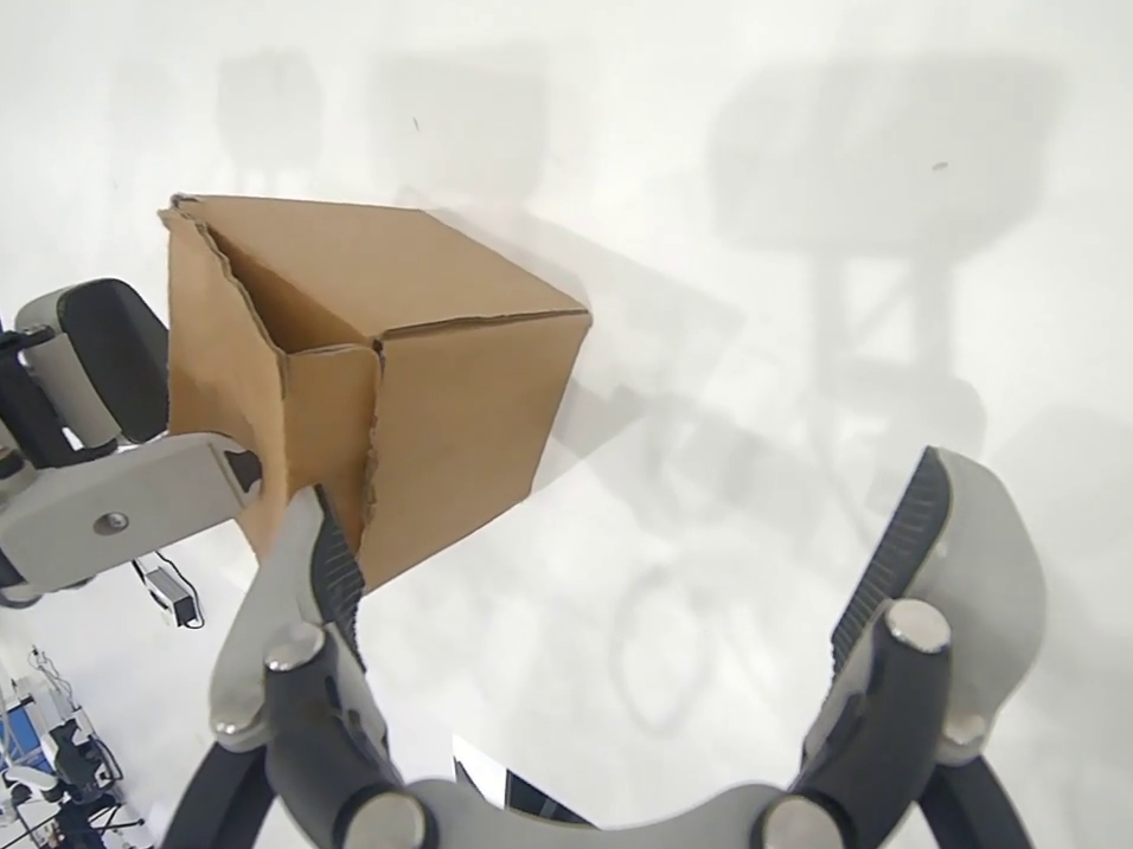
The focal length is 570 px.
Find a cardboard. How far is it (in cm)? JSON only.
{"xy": [386, 361], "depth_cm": 11.6}
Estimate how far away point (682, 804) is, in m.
0.221
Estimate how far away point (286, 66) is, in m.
0.211
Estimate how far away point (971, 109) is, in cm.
11.7
